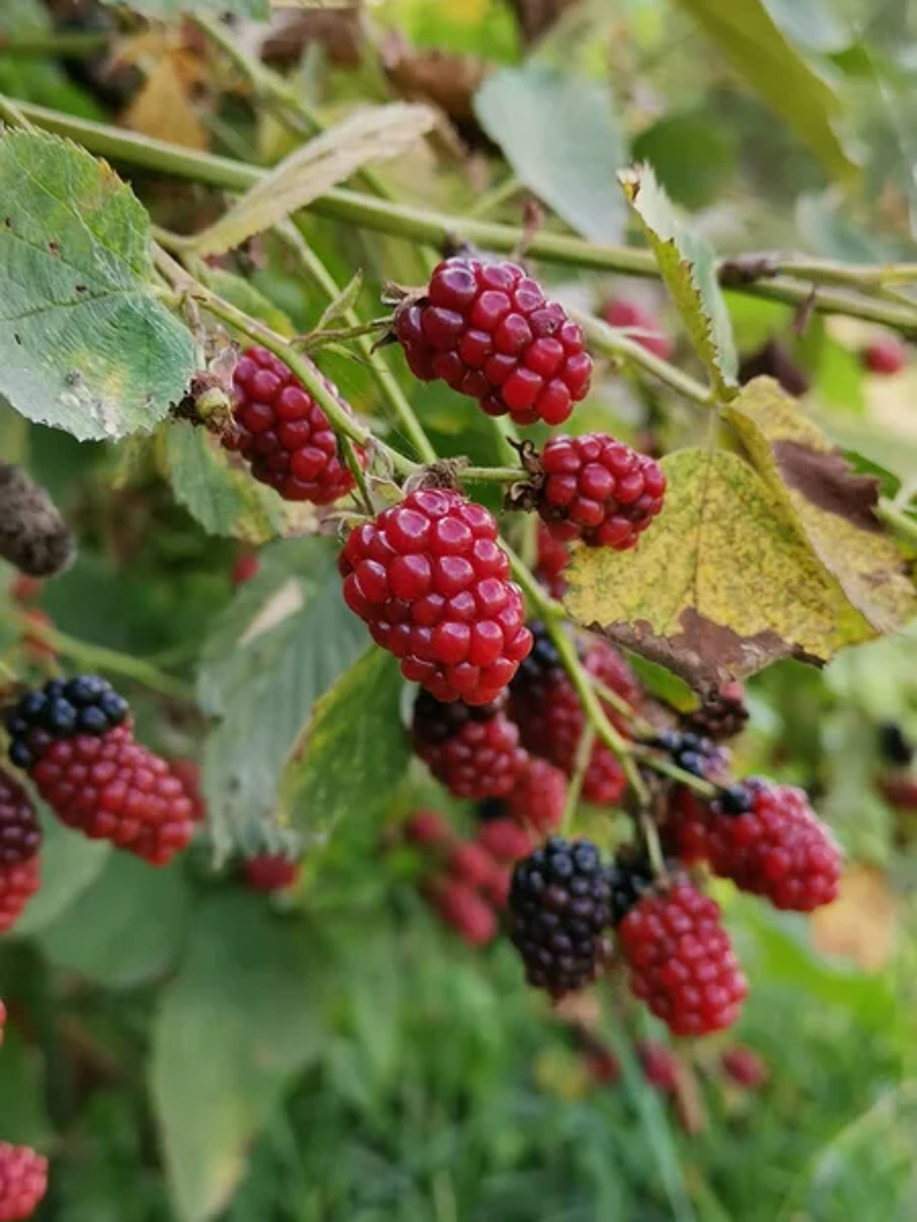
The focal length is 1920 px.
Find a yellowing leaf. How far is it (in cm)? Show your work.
Pixel: (714, 579)
Opposite edges: (573, 559), (867, 626)
Span in the image = √((867 − 573)² + (626 − 559)²) = 302 px
True span ≈ 3.4 cm
Depth = focal length × true span ÷ span in the image = 1920 × 3.4 ÷ 302 = 21.6 cm
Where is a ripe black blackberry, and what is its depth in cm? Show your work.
Pixel: (561, 915)
Opposite edges: (559, 996), (561, 838)
Span in the image = √((561 − 559)² + (996 − 838)²) = 158 px
True span ≈ 2.0 cm
Depth = focal length × true span ÷ span in the image = 1920 × 2.0 ÷ 158 = 24.3 cm
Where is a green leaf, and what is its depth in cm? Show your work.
Pixel: (274, 683)
Opposite edges: (217, 842), (322, 540)
Span in the image = √((322 − 217)² + (842 − 540)²) = 320 px
True span ≈ 4.9 cm
Depth = focal length × true span ÷ span in the image = 1920 × 4.9 ÷ 320 = 29.4 cm
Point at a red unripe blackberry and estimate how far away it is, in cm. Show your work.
Pixel: (439, 595)
Opposite edges: (390, 510), (496, 697)
Span in the image = √((496 − 390)² + (697 − 510)²) = 215 px
True span ≈ 2.1 cm
Depth = focal length × true span ÷ span in the image = 1920 × 2.1 ÷ 215 = 18.8 cm
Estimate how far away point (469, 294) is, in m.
0.195
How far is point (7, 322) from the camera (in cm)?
18.7
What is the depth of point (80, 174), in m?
0.191
